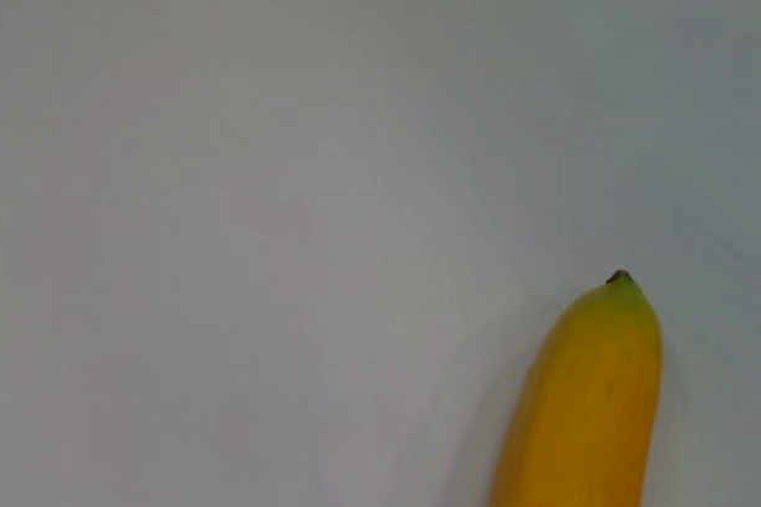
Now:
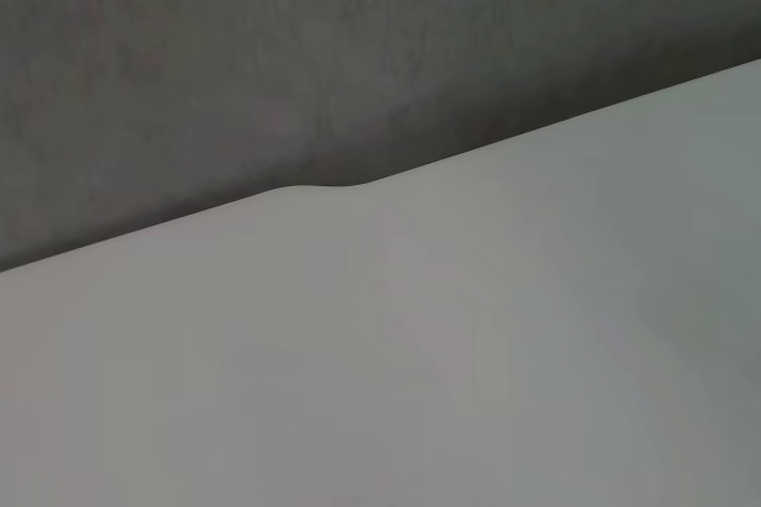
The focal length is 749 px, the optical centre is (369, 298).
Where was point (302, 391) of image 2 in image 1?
[106, 155]
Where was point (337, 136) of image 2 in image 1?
out of view
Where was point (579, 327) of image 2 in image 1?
[437, 103]
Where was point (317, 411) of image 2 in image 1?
[124, 177]
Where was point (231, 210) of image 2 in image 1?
out of view
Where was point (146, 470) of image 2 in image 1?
out of view
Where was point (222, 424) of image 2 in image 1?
[0, 187]
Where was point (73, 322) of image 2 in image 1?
out of view
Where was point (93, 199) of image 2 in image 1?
out of view
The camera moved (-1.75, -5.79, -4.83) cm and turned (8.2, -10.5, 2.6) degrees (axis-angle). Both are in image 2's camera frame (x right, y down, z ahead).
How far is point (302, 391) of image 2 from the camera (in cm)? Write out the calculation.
Same point in image 1: (106, 155)
Lens distortion: small
With the camera's turn undone = (106, 155) rotated by (-8.2, 10.5, -2.6) degrees = (252, 276)
Shift in y = 276 - 391 = -115 px
Pixels from centre = 276 - 298 = -22 px
Depth = (focal length × move down - pixels from centre × move ahead) / shift = (749 × (-5.79) - (-22) × (-4.83)) / (-115) = (-4336.71 - 106.26) / (-115) = -4442.97 / (-115) = 38.6 cm
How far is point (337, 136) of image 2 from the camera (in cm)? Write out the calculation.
Same point in image 1: out of view, so can't triangulate
Depth by eye ≈ 47.2 cm
